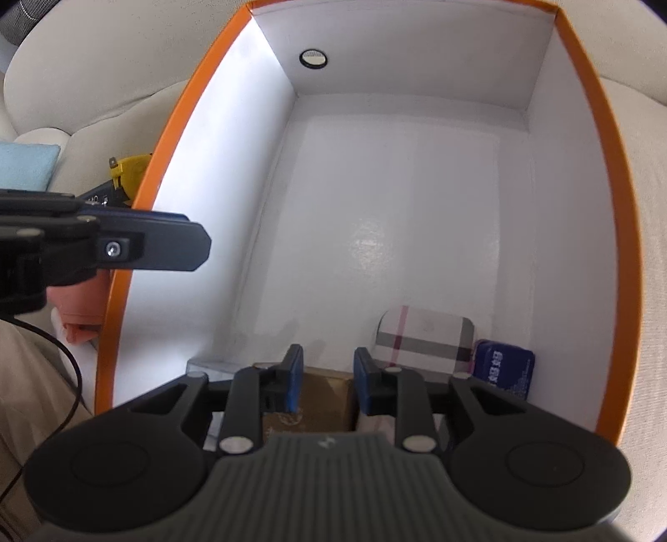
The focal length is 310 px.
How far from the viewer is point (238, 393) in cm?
7.7

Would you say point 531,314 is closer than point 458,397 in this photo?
No

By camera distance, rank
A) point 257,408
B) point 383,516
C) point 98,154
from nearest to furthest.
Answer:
1. point 383,516
2. point 257,408
3. point 98,154

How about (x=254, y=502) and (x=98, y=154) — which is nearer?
(x=254, y=502)

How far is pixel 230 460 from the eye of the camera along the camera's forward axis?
50mm

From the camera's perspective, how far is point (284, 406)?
0.096 metres

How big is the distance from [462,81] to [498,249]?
0.147 meters

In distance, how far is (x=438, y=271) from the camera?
208 mm

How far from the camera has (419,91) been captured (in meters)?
0.233

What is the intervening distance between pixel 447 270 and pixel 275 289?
0.122 m

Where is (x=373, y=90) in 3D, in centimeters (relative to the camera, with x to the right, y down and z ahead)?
(3.0, -17.3, 24.2)

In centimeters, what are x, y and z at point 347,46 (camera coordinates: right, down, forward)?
(0.6, -18.9, 19.6)

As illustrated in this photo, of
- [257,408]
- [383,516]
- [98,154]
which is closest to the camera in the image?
[383,516]

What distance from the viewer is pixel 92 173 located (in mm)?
303

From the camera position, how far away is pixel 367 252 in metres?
0.218

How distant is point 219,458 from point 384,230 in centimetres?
19.1

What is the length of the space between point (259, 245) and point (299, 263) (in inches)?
1.44

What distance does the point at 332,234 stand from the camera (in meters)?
0.225

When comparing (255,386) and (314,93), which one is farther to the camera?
(314,93)

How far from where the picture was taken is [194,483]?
0.139 feet

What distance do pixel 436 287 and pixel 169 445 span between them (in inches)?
7.37

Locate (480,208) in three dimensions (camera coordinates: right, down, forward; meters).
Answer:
(0.105, -0.055, 0.211)

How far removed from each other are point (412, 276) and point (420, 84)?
17.0 centimetres
